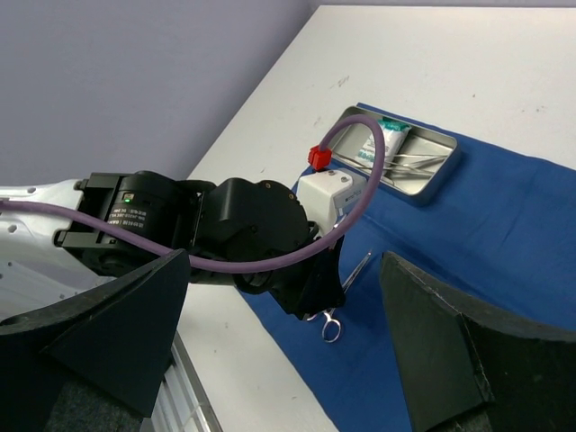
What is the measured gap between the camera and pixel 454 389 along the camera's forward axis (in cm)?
7.9

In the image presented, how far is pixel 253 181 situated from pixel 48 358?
0.61 metres

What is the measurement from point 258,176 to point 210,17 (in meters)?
0.38

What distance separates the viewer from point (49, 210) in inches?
9.91

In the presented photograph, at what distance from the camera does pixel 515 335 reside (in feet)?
0.20

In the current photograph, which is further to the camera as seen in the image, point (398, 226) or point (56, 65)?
point (56, 65)

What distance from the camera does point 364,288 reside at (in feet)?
1.42

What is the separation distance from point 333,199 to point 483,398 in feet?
0.82

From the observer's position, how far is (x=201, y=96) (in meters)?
0.81

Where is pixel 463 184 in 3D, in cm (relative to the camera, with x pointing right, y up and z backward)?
(19.9, 3.4, -41.5)

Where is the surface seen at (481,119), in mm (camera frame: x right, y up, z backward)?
(235, 119, -441)

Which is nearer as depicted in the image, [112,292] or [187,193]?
[112,292]

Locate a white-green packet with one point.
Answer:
[390, 145]

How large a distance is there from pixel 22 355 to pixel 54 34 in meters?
0.76

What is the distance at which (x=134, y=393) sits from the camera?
10.2 cm

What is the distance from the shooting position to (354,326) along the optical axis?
418 mm

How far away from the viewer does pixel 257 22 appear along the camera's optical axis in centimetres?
80.3

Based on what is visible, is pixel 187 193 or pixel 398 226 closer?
pixel 187 193
